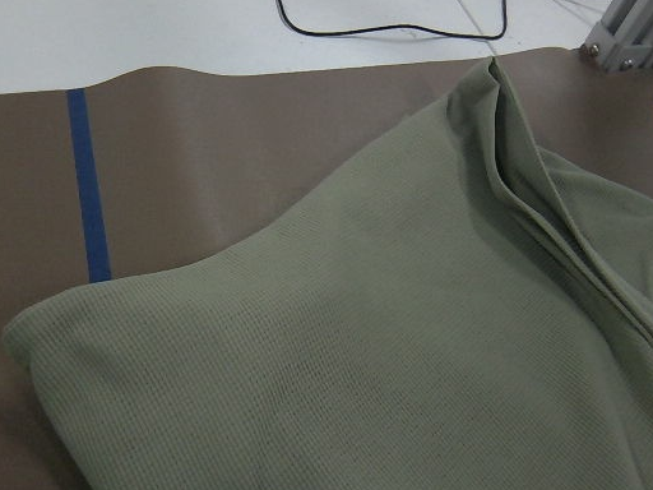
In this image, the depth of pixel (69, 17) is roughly 0.55 metres.
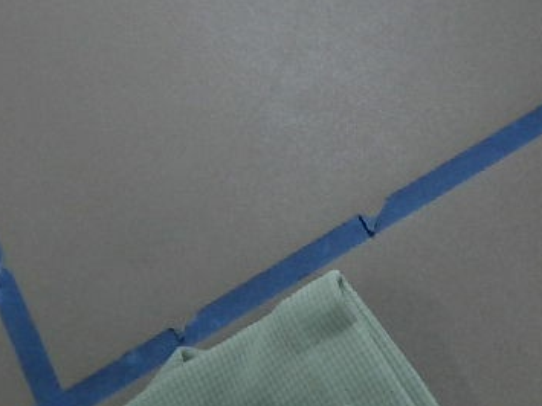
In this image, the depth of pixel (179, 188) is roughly 0.27 metres.
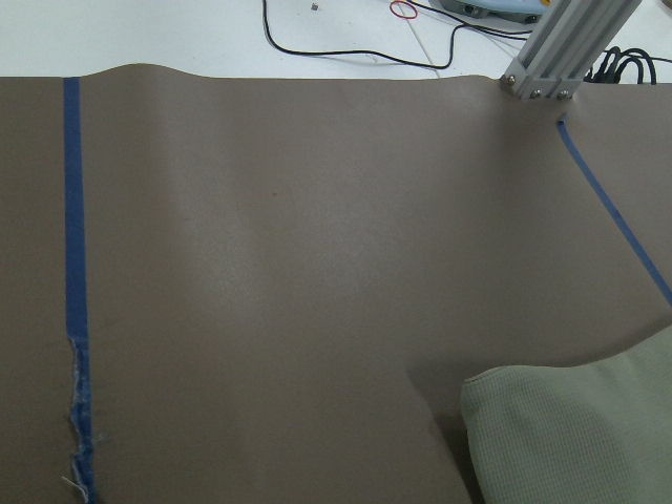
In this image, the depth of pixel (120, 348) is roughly 0.25 metres.
